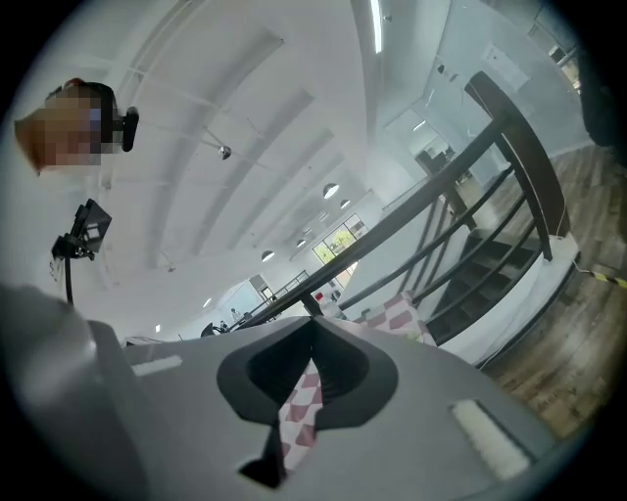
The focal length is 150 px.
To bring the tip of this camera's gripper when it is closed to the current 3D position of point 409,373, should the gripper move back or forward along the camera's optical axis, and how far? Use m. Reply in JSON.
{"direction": "back", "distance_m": 0.053}

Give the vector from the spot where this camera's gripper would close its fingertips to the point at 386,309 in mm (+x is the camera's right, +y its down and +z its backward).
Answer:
(306, 209, -449)

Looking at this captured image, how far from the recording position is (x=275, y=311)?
905mm

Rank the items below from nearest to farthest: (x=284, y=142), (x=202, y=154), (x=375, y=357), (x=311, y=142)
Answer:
(x=375, y=357)
(x=202, y=154)
(x=284, y=142)
(x=311, y=142)

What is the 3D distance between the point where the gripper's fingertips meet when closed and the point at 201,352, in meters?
0.07

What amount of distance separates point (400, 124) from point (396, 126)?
0.406 ft

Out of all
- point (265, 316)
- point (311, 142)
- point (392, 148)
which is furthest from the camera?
point (311, 142)

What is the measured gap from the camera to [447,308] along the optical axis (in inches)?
23.34

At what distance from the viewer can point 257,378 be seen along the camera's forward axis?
0.06 m

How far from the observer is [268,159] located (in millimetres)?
3247

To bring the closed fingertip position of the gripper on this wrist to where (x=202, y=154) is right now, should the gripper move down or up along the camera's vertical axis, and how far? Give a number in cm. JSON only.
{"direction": "up", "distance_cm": 167.8}

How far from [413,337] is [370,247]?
16.31 inches

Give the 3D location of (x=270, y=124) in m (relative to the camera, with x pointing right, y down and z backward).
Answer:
(-0.891, -2.510, -2.499)

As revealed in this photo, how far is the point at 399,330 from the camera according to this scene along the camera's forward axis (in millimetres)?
404

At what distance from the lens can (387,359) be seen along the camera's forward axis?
5.9 cm

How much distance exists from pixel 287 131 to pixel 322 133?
1147 millimetres

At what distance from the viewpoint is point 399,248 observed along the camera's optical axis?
1.90m

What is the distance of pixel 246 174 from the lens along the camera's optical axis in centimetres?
310.4

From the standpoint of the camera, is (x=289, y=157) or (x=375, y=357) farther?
(x=289, y=157)

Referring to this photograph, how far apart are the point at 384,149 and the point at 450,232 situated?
297.6cm

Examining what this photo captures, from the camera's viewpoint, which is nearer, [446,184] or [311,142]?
[446,184]

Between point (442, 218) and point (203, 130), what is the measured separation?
3.72 meters

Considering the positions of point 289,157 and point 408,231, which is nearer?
point 408,231

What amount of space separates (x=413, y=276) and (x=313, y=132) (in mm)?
3915

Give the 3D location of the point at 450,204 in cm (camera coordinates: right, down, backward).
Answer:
(186.0, -58.4, -158.2)

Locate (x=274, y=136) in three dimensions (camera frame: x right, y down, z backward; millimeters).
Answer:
(-852, -2384, -2739)

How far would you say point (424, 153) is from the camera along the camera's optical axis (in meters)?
1.54
